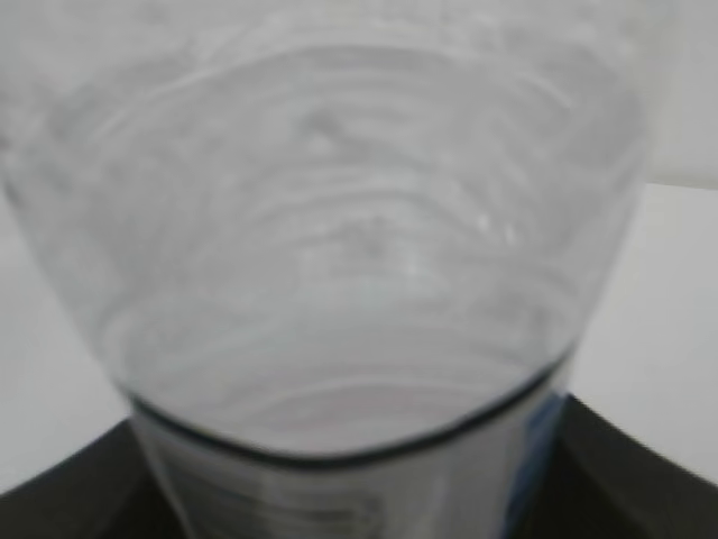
Q: Please compute the straight-line distance between point <665, 330> and point <18, 382>. Give it in m.
A: 0.337
Q: I want to know how far point <656, 430> is from the camera. Give it in m.
A: 0.243
Q: Please tell me whether point <678, 190> or point <18, 382> is farther from the camera.
A: point <678, 190>
Q: How much distance separates the camera from point <665, 330>, in m?
A: 0.291
Q: Please determine whether point <112, 476> is closer to the camera than point <512, 90>. True or false?
A: True.
Q: For the log: distance between point <678, 190> and point <112, 476>, in m?
A: 0.426
Q: Point <644, 222> is how far from point <512, 90>, in m?
A: 0.129
Q: How far from the camera would you say point <644, 222> is, in m?
A: 0.370
